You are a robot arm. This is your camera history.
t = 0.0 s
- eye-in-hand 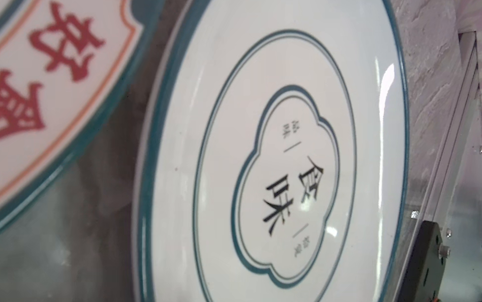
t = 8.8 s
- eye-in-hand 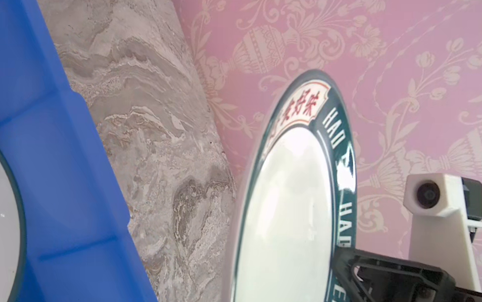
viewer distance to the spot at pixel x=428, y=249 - 11.6 inches
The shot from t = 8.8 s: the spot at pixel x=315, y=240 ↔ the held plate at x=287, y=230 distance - 1.6 inches
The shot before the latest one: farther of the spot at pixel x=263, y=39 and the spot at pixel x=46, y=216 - the spot at pixel x=263, y=39
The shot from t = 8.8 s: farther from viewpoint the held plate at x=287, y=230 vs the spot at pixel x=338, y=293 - the spot at pixel x=338, y=293
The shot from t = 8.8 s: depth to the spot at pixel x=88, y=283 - 8.4 inches
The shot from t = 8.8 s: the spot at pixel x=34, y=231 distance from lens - 8.6 inches
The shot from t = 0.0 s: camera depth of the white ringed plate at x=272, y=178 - 5.1 inches
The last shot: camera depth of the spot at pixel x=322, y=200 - 8.8 inches
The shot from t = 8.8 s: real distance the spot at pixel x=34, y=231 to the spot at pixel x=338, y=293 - 8.7 inches
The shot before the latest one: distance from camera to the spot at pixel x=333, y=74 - 6.2 inches
